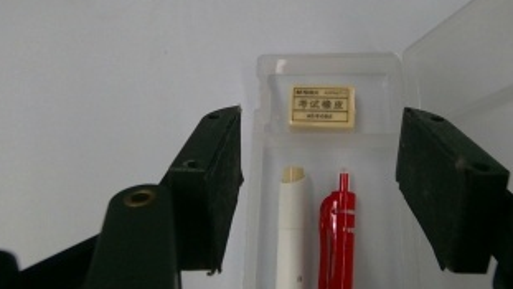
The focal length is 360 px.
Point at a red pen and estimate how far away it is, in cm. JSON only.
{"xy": [337, 245], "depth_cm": 15.6}
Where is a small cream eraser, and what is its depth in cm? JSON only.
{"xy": [320, 108], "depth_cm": 17.6}
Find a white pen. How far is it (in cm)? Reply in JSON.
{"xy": [291, 238], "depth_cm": 16.0}
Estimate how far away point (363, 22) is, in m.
0.207
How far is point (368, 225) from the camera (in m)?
0.167
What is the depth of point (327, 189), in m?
0.175
